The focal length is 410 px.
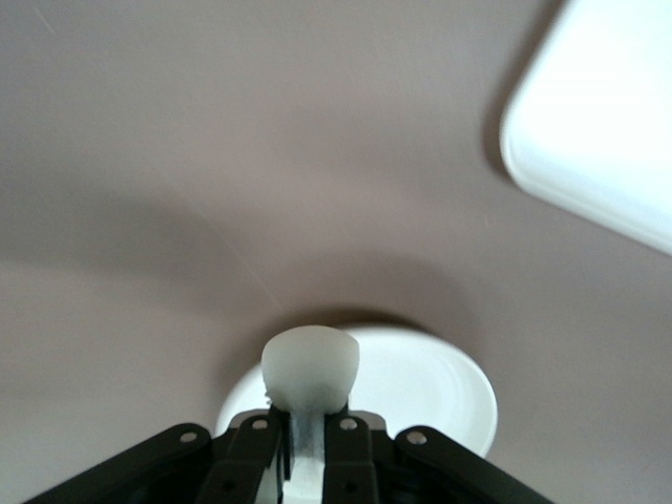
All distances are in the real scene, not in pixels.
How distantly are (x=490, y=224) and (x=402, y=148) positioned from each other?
0.247ft

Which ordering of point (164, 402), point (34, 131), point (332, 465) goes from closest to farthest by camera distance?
point (332, 465) → point (34, 131) → point (164, 402)

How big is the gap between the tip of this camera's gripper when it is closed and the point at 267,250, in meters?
0.106

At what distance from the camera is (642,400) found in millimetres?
340

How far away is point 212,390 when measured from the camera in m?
0.284

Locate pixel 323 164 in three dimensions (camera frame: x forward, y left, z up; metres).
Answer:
(0.222, 0.008, 0.050)

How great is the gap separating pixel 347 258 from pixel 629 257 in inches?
7.59

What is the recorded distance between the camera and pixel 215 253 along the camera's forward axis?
0.238 m

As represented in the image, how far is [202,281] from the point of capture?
0.246 metres

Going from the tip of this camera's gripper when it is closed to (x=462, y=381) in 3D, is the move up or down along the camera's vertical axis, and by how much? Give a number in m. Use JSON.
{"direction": "down", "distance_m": 0.026}

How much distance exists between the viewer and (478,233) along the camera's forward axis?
0.252m

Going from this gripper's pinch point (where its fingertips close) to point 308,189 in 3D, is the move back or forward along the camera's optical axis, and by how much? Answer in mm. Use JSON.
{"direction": "forward", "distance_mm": 63}

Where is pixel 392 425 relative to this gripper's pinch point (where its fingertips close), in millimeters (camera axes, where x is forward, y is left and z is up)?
(146, -51, -67)

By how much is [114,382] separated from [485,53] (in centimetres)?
30.2

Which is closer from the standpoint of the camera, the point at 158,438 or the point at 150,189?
the point at 158,438

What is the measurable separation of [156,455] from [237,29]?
17.9 centimetres

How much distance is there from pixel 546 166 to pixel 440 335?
12.9 centimetres

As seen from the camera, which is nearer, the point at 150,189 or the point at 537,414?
the point at 150,189

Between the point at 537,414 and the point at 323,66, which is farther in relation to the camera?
the point at 537,414

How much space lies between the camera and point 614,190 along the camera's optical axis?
24.2cm

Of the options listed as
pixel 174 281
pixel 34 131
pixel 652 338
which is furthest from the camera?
pixel 652 338

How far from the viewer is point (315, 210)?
0.765 ft

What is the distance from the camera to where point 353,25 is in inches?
7.61

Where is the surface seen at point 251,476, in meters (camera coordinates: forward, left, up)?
(0.088, 0.019, -0.048)

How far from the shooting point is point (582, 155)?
22.9cm

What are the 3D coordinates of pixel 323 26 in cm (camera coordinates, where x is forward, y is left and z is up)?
(19.2, 0.7, 10.9)

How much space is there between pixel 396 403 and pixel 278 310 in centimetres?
11.6
